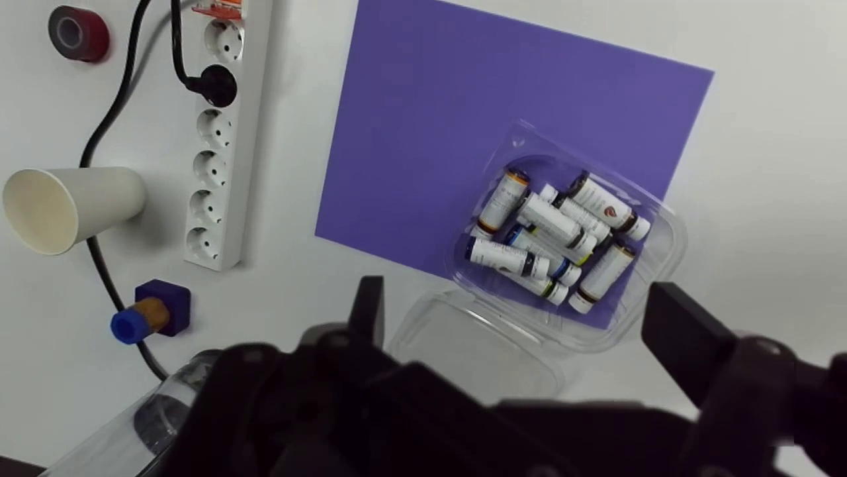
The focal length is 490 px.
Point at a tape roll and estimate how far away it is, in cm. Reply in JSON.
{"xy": [92, 37], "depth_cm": 50.1}
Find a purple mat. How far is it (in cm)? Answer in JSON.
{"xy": [410, 132], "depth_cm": 48.7}
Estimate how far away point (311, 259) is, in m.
0.55
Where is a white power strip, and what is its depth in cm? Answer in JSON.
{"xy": [249, 146], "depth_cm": 51.4}
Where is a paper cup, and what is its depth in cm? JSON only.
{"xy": [109, 199], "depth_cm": 51.2}
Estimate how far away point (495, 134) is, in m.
0.47
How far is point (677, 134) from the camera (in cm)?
44.0
